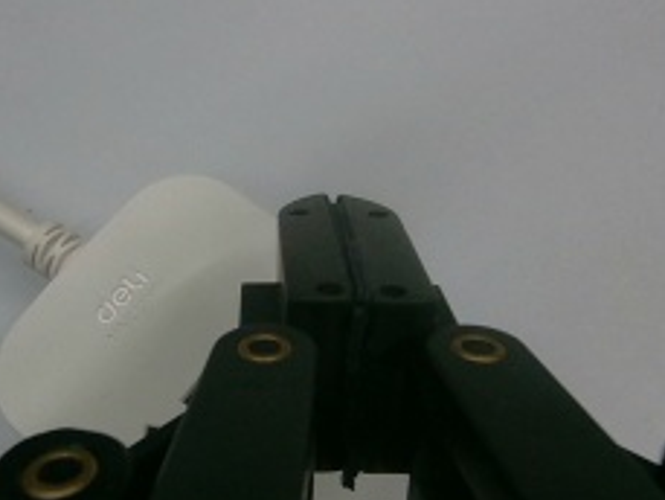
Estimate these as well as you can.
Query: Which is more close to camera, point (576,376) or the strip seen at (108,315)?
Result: It's the strip seen at (108,315).
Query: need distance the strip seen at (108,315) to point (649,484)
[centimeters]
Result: Estimated: 10.2cm.
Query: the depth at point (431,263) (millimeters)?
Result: About 171mm.
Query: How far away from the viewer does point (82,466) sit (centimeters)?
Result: Roughly 6.1cm from the viewpoint.
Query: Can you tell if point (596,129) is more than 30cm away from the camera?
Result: no
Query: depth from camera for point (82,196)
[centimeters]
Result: Roughly 17.4cm.
